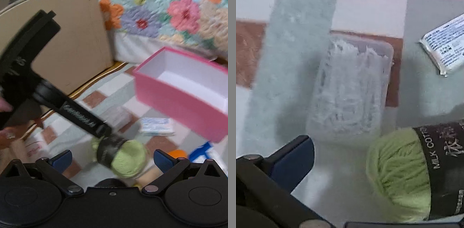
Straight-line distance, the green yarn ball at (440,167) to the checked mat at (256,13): 22.4 cm.
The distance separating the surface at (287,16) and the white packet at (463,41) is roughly 16.8 cm.
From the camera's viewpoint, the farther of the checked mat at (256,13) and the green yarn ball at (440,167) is the checked mat.
